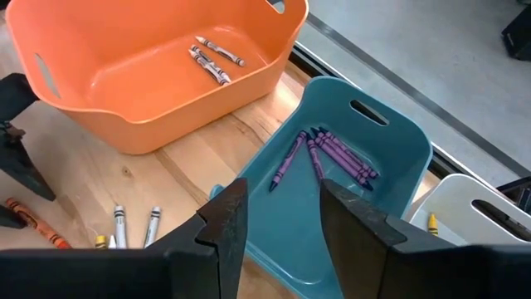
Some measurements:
Is the yellow crayon at pixel (432, 221) leftward or rightward of the gripper?

Right, no doubt.

How far does the hand need to go straight ahead to be even with the yellow crayon at pixel (432, 221)?

It's 154 mm.

In which lateral direction, left or right, does the orange bin at pixel (113, 71) sit relative to the gripper?

Left, I think.

Checking alignment with the orange crayon at pixel (36, 223): does the arm go left or right?

Left, judging by the image.

How deep is the orange bin at pixel (113, 71) relative to the fingertips, in the gripper's pointing direction?

289 mm from the fingertips.

